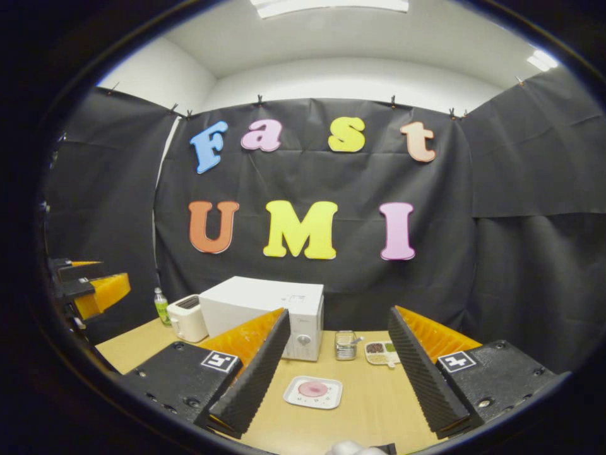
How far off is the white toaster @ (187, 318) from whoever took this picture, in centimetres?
56.0 centimetres.
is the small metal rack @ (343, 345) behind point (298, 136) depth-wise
No.
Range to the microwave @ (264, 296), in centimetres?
65.6 centimetres.
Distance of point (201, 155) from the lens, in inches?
38.0 inches.
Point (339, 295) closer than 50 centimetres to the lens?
No.
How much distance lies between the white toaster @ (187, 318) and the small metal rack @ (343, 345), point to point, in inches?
22.4 inches.
